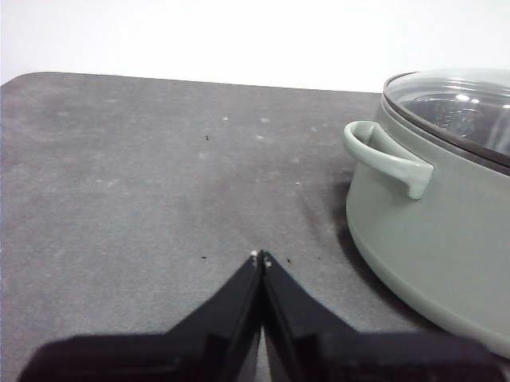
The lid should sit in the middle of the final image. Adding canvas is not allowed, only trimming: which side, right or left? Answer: Left
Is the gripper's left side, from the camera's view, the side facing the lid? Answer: No
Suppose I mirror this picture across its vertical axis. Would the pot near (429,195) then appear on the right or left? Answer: Left
